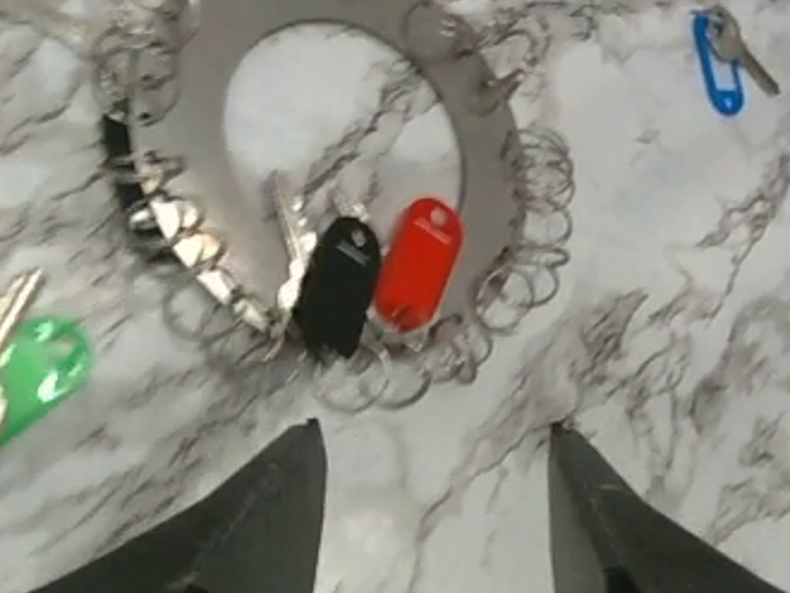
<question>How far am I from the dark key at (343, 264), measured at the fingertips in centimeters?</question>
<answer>The gap between the jaw tips and the dark key at (343, 264) is about 14.3 cm.</answer>
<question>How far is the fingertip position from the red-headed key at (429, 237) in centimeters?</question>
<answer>Straight-line range from the fingertips to the red-headed key at (429, 237): 16.3 cm.</answer>
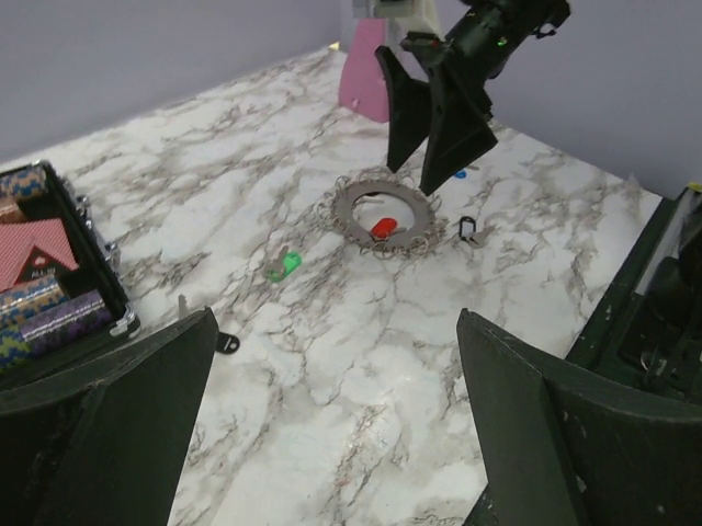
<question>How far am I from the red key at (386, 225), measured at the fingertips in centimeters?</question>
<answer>The gap between the jaw tips and the red key at (386, 225) is about 41.4 cm.</answer>
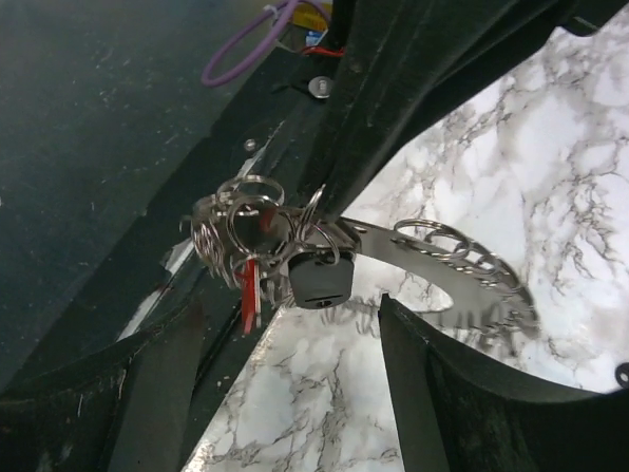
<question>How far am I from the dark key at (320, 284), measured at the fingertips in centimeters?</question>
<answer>The gap between the jaw tips and the dark key at (320, 284) is about 2.3 cm.</answer>
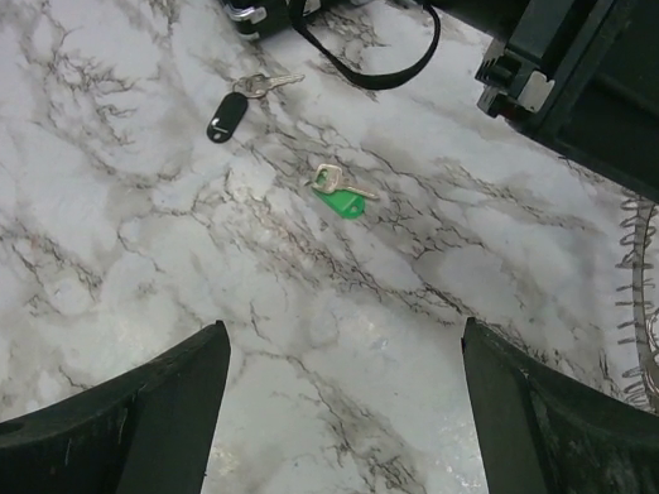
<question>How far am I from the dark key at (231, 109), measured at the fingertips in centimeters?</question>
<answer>The gap between the jaw tips and the dark key at (231, 109) is about 32.1 cm.</answer>
